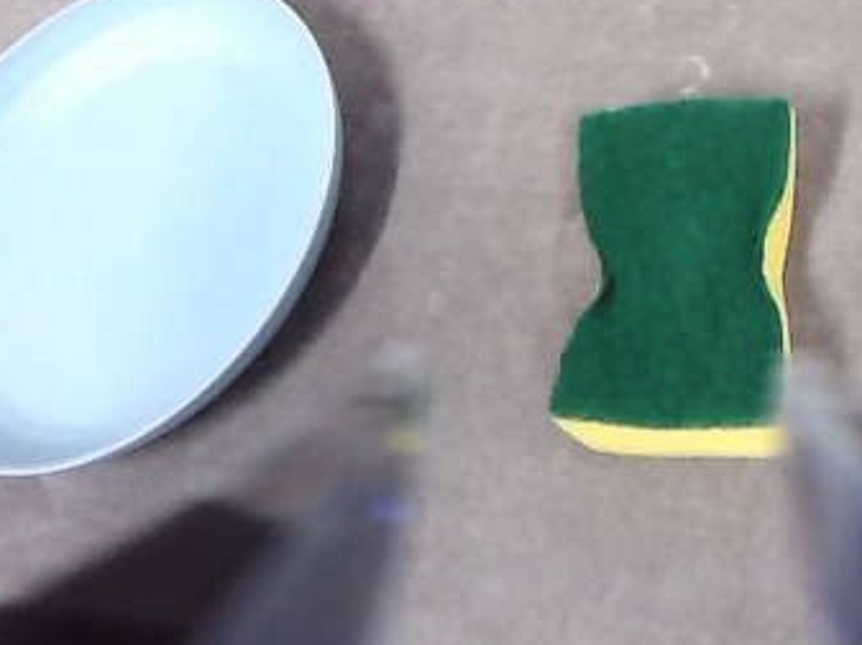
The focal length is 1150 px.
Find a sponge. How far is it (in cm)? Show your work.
Location: (671, 359)
Opposite edges: (667, 453), (678, 100)
Apparent span = sqrt((678 - 667)^2 + (453 - 100)^2) = 353 px
Physical span ≈ 10.3 cm
Depth = focal length * physical span / apparent span = 1150 * 10.3 / 353 = 33.6 cm
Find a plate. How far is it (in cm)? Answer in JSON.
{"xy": [108, 221], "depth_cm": 45.3}
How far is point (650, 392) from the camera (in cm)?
31.4
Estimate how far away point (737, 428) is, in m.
0.305
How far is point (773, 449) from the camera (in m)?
0.324
